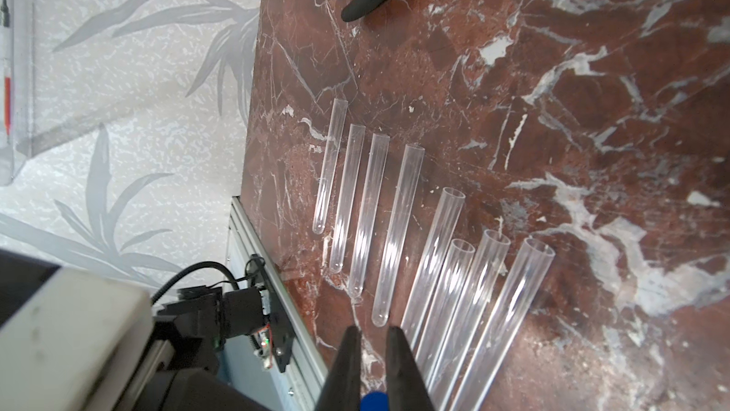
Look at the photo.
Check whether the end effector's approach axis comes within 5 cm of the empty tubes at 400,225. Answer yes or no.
No

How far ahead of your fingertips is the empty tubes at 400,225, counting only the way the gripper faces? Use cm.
14.7 cm forward.

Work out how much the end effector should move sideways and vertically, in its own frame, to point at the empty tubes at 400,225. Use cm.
2.3 cm right, 7.2 cm down.

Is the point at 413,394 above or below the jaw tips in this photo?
Below.

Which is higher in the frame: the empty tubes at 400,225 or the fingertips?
The empty tubes at 400,225.

